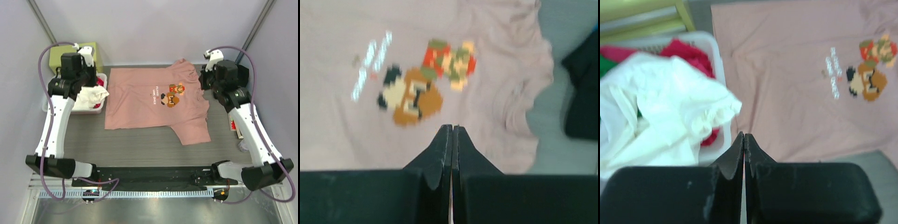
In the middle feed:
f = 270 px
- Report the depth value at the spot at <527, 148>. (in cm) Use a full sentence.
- The z-distance from the camera to the spot at <527, 148> is 44.3 centimeters.
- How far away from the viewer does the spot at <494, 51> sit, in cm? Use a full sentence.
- The z-distance from the camera to the spot at <494, 51> is 48.7 centimeters.
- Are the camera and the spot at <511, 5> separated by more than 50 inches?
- no
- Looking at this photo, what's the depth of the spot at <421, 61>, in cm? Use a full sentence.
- The spot at <421, 61> sits 48.8 centimeters from the camera.
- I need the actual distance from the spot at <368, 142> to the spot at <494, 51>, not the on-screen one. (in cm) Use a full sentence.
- From the spot at <368, 142> to the spot at <494, 51> it is 27.3 centimeters.
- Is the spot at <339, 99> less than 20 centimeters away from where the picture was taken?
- no
